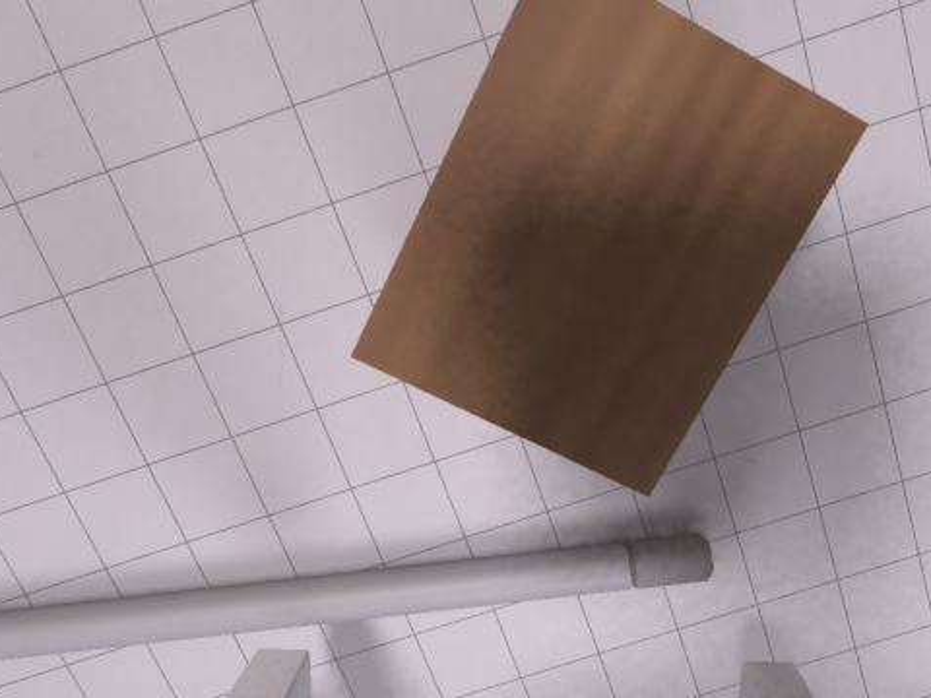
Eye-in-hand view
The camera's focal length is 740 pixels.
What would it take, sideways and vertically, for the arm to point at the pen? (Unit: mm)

left 33; up 5

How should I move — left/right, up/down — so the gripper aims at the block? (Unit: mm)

right 9; up 65

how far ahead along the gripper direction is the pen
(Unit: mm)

14

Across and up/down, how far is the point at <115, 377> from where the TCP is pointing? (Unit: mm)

left 64; up 40

